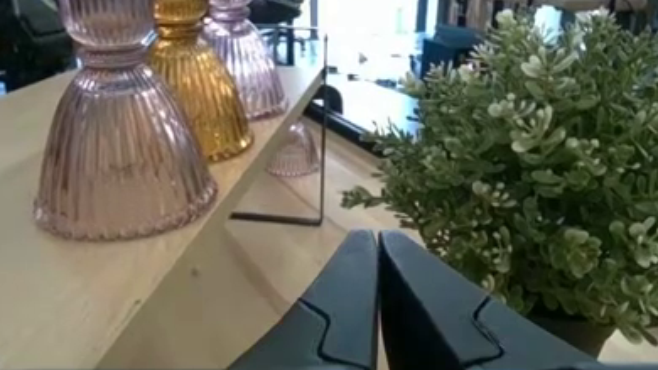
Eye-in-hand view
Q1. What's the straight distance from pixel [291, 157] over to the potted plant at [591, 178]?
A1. Approx. 17.4 inches

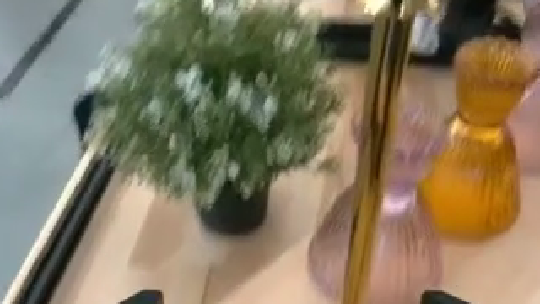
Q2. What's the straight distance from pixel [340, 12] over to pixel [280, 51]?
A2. Approx. 17.4 inches

